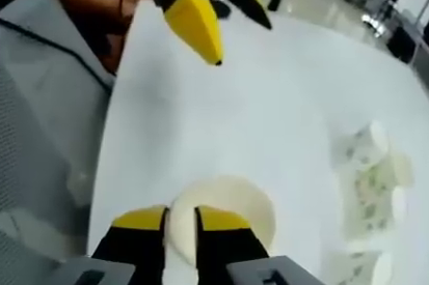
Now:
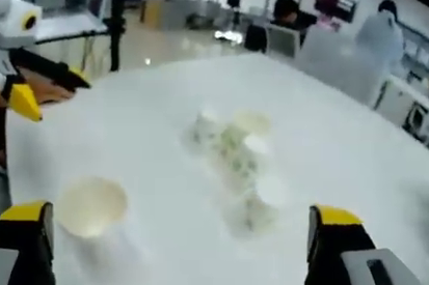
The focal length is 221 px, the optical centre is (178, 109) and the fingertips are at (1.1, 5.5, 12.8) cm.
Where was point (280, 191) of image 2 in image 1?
[387, 275]
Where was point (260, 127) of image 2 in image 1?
[406, 180]
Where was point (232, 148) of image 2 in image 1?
[370, 186]
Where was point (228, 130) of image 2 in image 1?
[379, 163]
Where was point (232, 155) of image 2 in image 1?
[369, 197]
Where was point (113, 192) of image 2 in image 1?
[260, 206]
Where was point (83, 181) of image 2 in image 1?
[225, 178]
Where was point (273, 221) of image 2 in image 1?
out of view
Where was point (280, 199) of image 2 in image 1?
out of view
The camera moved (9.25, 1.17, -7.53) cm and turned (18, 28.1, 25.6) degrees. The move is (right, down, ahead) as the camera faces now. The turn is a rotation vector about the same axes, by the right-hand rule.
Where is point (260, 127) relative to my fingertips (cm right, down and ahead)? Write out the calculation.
Match in image 1: (406, 180)
Lens distortion: too large to triangulate
Depth ≈ 34.9 cm
Right of the camera ≈ 13.5 cm
Down from the camera ≈ 3.0 cm
Offset = (right, down, depth) - fingertips = (13.5, 3.0, 34.9) - (1.1, 5.5, 12.8) = (12.4, -2.5, 22.1) cm
Between the fingers? no
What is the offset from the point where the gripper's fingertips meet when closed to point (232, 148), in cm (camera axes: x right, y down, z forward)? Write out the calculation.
Match in image 1: (370, 186)
Lens distortion: too large to triangulate
Depth ≈ 35.5 cm
Right of the camera ≈ 8.8 cm
Down from the camera ≈ 6.5 cm
Offset = (right, down, depth) - fingertips = (8.8, 6.5, 35.5) - (1.1, 5.5, 12.8) = (7.7, 1.0, 22.7) cm
Between the fingers? no
